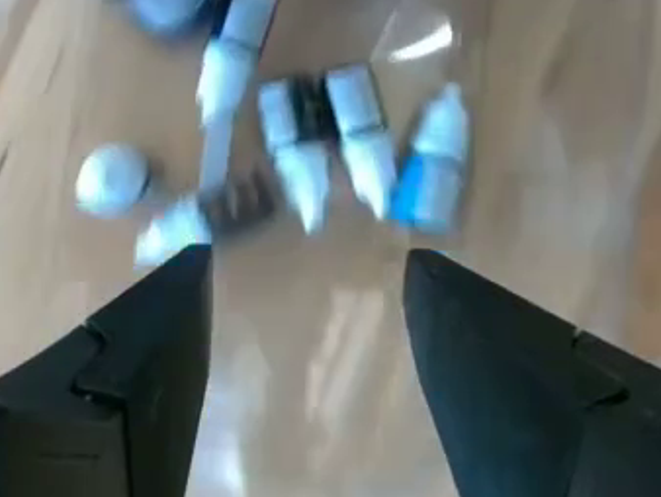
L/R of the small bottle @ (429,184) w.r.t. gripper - right
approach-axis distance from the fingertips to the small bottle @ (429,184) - 4 in
